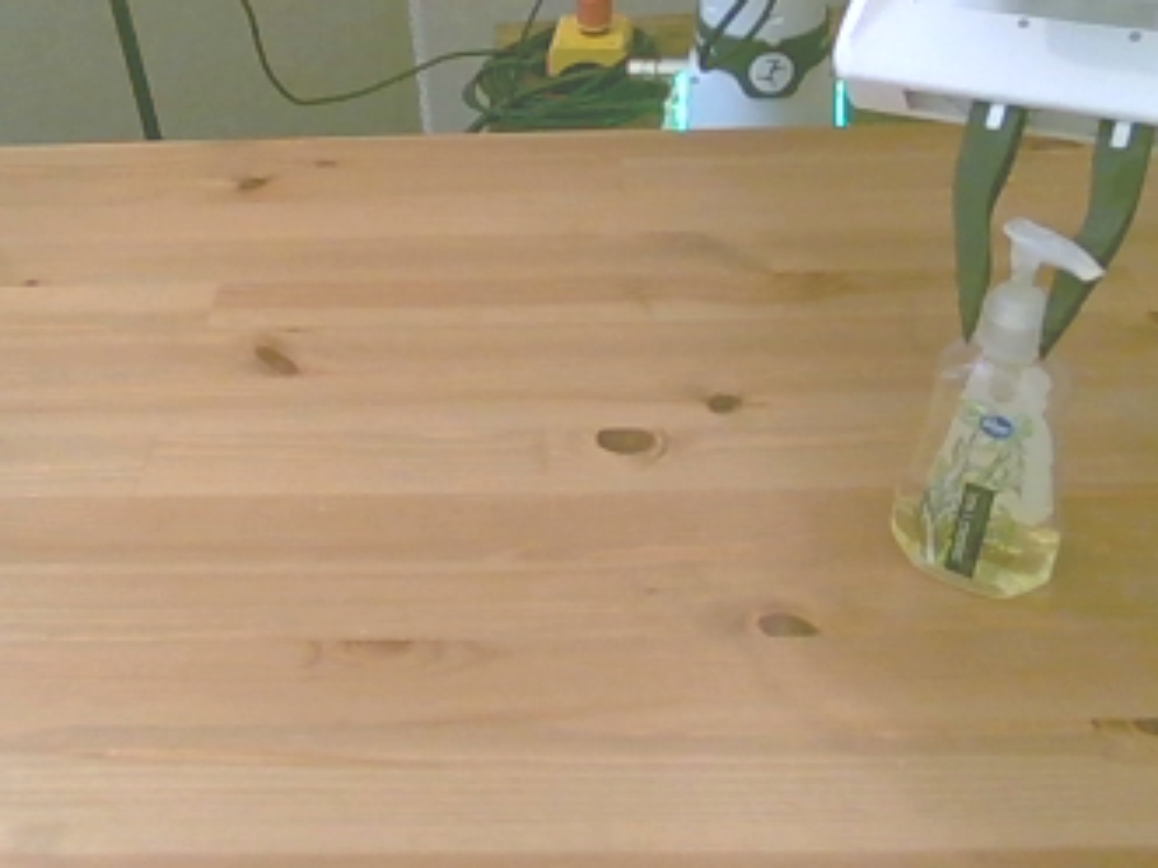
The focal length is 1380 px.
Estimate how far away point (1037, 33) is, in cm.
57.6
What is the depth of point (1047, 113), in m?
0.590
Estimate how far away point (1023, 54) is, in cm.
57.4
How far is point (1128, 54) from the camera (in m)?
0.558
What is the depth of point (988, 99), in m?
0.580
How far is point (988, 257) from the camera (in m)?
0.555
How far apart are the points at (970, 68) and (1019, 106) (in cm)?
2.8
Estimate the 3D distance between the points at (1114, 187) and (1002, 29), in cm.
8.3
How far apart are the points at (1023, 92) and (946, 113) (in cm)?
4.5
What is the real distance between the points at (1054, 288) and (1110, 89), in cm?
8.5
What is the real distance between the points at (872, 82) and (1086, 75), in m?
0.088
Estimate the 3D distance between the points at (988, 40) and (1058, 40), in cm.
2.8
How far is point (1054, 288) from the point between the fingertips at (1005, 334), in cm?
2.7
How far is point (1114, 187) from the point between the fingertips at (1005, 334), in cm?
7.2
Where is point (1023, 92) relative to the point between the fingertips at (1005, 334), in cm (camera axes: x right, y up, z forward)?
1.3, 9.8, 1.7
